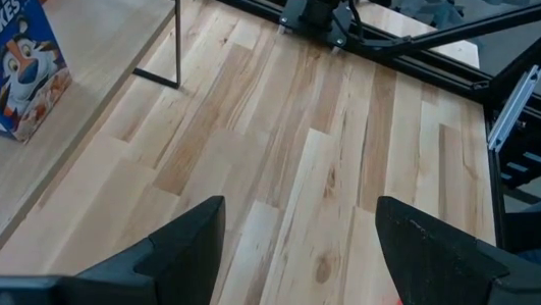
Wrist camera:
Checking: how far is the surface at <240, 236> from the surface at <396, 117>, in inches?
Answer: approx. 13.4 in
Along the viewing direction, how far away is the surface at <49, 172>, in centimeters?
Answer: approx. 25.1 cm
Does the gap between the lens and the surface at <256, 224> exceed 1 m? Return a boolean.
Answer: false
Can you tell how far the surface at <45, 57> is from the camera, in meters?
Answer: approx. 0.248 m
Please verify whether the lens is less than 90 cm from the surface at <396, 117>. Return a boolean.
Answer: true
